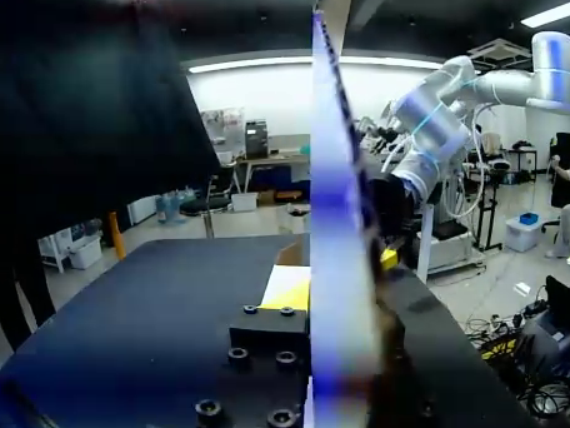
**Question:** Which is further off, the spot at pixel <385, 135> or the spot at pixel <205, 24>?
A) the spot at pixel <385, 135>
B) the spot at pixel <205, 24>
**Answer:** B

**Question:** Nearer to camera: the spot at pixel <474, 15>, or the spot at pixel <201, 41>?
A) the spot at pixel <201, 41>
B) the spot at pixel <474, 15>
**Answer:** B

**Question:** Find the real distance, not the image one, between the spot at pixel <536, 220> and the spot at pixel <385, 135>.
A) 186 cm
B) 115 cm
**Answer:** A

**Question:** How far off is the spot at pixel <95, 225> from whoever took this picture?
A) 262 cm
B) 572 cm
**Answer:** A

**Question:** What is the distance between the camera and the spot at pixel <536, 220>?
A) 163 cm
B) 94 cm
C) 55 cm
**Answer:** A

